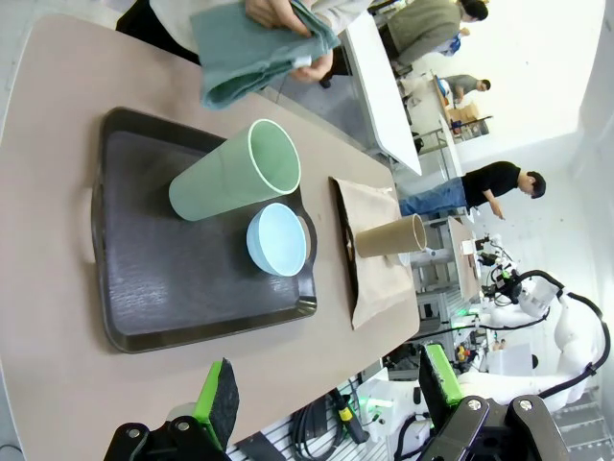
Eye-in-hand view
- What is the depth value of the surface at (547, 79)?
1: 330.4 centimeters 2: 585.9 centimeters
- 1: 330.4 centimeters
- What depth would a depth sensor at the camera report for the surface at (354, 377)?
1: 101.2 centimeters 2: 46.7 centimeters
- 1: 101.2 centimeters
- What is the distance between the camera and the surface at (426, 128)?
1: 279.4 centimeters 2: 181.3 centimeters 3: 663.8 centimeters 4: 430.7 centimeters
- 4: 430.7 centimeters
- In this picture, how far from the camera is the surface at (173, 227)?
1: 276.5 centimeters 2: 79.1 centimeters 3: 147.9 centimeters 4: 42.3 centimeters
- 4: 42.3 centimeters
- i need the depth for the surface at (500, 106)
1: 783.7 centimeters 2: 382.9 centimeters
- 2: 382.9 centimeters
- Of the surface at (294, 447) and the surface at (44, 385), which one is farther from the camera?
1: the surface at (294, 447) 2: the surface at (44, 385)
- 1: the surface at (294, 447)
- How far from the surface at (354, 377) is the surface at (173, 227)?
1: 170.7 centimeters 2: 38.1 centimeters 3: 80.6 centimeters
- 3: 80.6 centimeters
